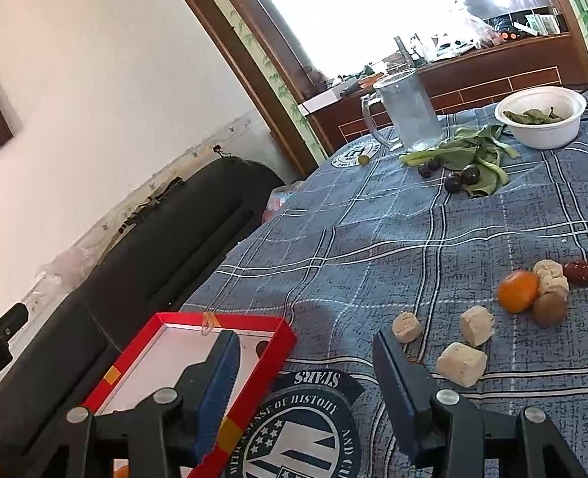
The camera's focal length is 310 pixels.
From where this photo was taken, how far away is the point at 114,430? Approx. 0.061m
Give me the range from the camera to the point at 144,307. Approx. 0.986m
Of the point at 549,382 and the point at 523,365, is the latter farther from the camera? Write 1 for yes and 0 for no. 1
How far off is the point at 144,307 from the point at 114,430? Approx. 1.058m
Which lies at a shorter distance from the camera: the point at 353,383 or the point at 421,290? The point at 353,383
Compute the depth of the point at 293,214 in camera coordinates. Approx. 0.566m
